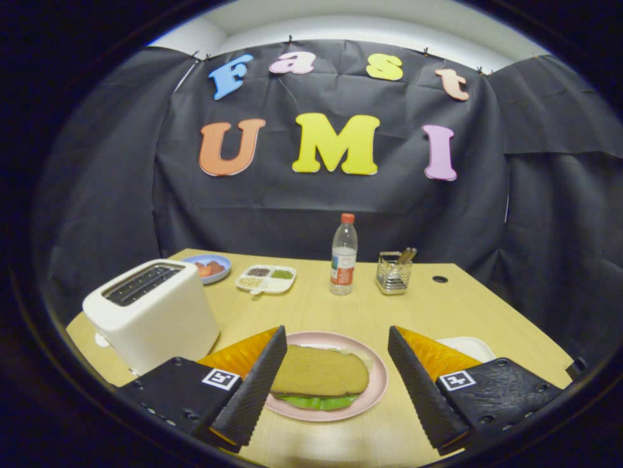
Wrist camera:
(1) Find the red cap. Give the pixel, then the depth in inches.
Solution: column 348, row 220, 20 inches
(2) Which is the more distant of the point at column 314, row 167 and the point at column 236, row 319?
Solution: the point at column 314, row 167
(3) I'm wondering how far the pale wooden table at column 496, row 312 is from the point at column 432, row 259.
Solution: approx. 22 inches
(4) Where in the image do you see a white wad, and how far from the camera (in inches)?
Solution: I can't tell, because I don't see any white wad.
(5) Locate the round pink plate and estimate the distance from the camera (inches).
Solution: column 378, row 383, 8 inches
